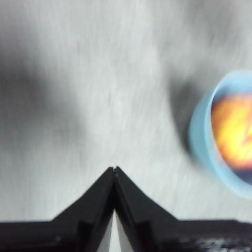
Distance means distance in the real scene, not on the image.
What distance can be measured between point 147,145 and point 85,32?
0.139 metres

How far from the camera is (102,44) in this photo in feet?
0.864

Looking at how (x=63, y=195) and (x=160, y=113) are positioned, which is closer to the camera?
(x=63, y=195)

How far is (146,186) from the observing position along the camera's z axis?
0.254 metres

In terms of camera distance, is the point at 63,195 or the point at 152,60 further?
the point at 152,60

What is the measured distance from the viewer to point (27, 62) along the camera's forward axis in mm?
224

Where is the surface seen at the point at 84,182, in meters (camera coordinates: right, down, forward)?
(-0.039, 0.054, 0.226)

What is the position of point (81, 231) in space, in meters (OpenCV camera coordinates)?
(-0.011, 0.026, 0.060)

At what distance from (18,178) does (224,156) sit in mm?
196

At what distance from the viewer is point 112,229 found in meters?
0.229

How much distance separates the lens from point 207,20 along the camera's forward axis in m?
0.342

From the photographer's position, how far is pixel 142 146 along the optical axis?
26.1 cm

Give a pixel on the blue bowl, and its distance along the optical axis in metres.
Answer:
(200, 132), 0.235 metres

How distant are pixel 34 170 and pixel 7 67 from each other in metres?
0.098

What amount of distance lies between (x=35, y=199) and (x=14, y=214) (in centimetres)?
2.0

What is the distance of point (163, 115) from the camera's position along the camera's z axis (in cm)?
28.1

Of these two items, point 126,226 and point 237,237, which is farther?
point 126,226

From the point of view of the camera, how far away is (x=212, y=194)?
0.948 ft
